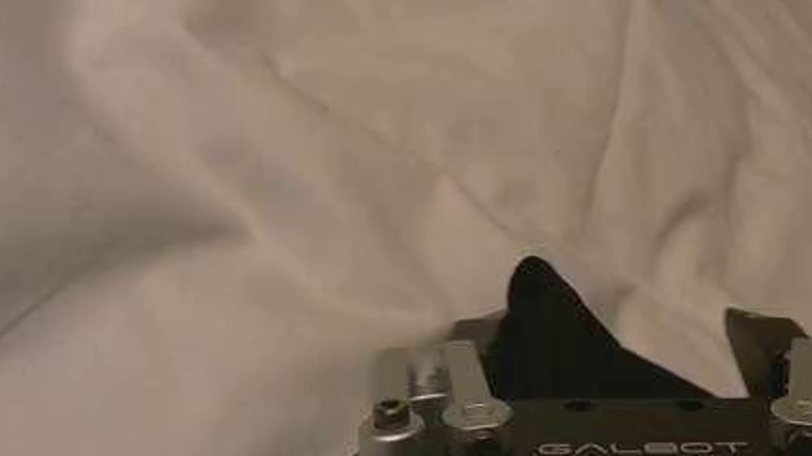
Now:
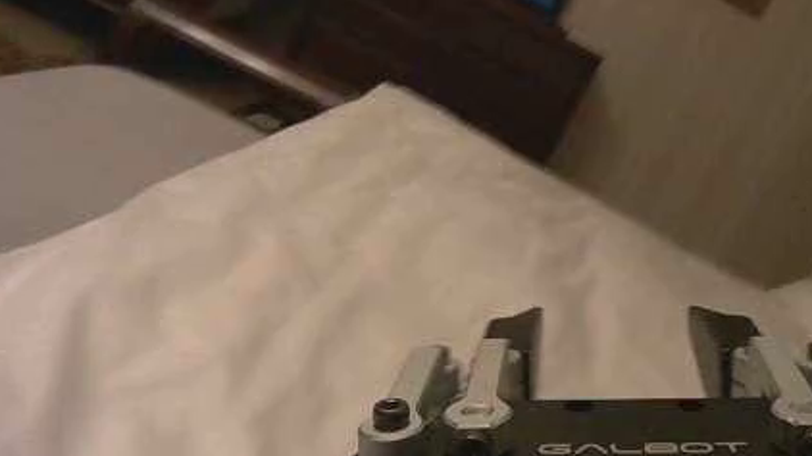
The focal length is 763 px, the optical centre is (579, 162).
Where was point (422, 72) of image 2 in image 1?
out of view
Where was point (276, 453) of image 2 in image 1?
out of view
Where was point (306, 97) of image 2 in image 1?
out of view
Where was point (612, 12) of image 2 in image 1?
out of view
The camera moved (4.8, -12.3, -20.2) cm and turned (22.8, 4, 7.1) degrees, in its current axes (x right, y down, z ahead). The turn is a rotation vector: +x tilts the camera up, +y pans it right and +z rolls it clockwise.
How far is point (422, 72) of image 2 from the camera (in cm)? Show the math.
Match in image 1: out of view, so can't triangulate
Estimated depth ≈ 299.7 cm
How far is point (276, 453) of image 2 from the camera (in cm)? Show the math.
Match in image 1: out of view, so can't triangulate
Estimated depth ≈ 46.8 cm
